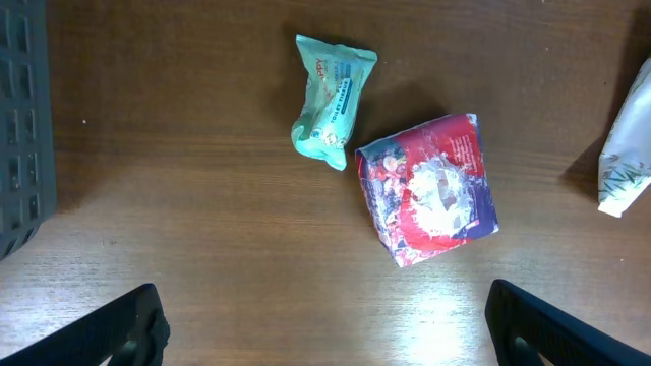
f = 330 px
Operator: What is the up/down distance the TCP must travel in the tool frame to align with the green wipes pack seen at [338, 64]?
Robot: Up: 0.036 meters.
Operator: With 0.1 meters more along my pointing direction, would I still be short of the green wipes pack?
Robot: Yep.
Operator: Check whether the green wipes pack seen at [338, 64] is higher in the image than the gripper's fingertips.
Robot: Yep.
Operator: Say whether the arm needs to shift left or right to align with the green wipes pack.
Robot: Right.
